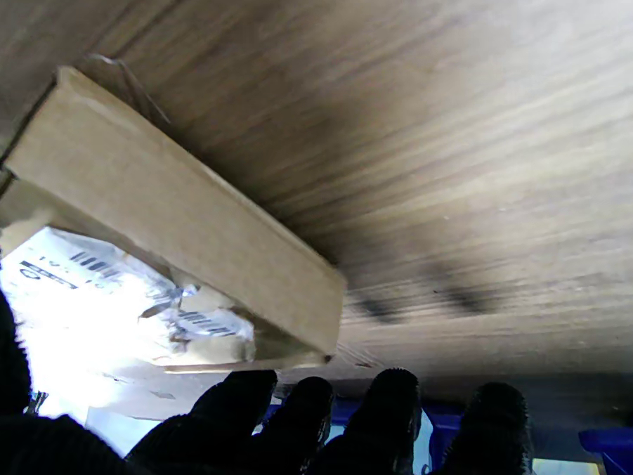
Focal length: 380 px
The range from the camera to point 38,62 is 8.3 centimetres.
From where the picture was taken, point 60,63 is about 8.4 centimetres away.
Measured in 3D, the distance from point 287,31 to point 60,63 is 5.5 centimetres.
